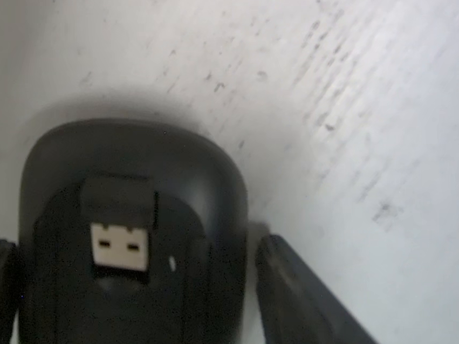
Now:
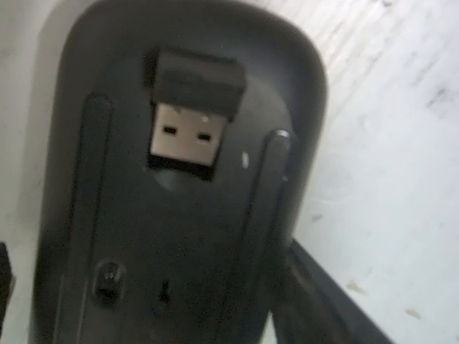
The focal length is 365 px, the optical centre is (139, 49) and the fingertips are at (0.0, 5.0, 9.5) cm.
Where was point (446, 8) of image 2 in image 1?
[383, 134]
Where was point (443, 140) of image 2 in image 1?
[390, 252]
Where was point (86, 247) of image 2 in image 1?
out of view
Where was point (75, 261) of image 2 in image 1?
out of view
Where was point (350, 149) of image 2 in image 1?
[307, 254]
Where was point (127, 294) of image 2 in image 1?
out of view
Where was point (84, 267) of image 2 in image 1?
out of view
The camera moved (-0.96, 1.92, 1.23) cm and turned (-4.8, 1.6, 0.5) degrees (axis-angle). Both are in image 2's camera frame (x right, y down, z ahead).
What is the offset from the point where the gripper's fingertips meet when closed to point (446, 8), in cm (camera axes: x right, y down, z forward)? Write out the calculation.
In image 1: (383, 134)
Lens distortion: small, but non-square pixels can throw off triangulation
Estimated depth ≈ 7.7 cm
Right of the camera = (x - centre x) · depth / focal length = (446 - 139) · 7.7 / 365 = 6.5 cm
Down from the camera = (y - centre y) · depth / focal length = (8 - 49) · 7.7 / 365 = -0.9 cm
Offset = (right, down, depth) - fingertips = (6.5, -0.9, 7.7) - (0.0, 5.0, 9.5) = (6.5, -5.9, -1.8) cm
Would closing now pinch that exact spot? no
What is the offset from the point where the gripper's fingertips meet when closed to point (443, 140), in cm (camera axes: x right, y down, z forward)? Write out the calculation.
In image 1: (390, 252)
Lens distortion: small
Corrected for the turn = (390, 252) rotated by (4.8, -1.6, -0.5) degrees = (367, 208)
Parallax in x = 367 - 443 = -76 px
Pixels from centre = 367 - 139 = 228 px
Depth = (focal length · move right - pixels from centre · move ahead) / parallax = (365 · (-0.96) - 228 · 1.23) / (-76) = (-350.4 - 280.44) / (-76) = -630.84 / (-76) = 8.3 cm
Right of the camera = (x - centre x) · depth / focal length = (443 - 139) · 8.3 / 365 = 6.9 cm
Down from the camera = (y - centre y) · depth / focal length = (140 - 49) · 8.3 / 365 = 2.1 cm
Offset = (right, down, depth) - fingertips = (6.9, 2.1, 8.3) - (0.0, 5.0, 9.5) = (6.9, -2.9, -1.2) cm
Would closing now pinch that exact spot? no
